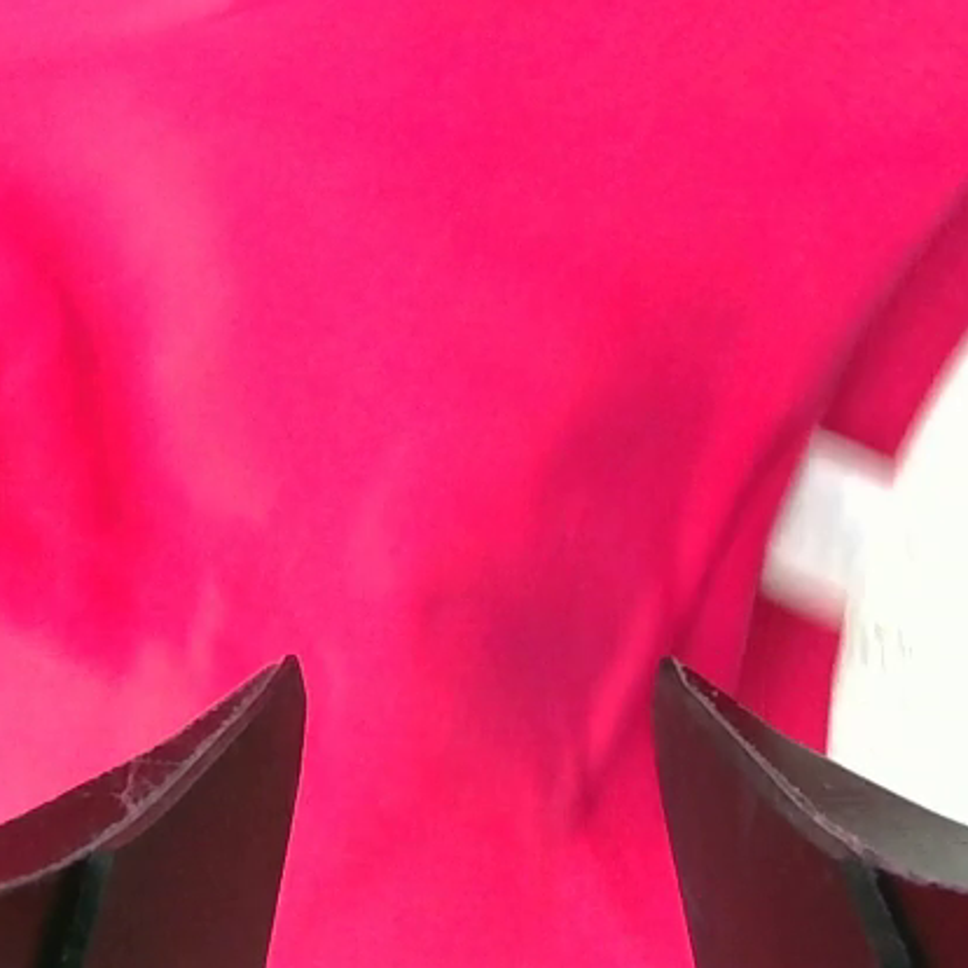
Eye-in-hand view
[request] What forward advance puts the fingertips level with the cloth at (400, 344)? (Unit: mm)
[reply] 64 mm.
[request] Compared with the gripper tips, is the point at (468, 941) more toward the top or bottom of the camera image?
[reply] Bottom.
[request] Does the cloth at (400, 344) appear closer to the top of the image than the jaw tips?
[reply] Yes.
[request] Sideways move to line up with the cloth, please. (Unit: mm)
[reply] 14 mm to the left.
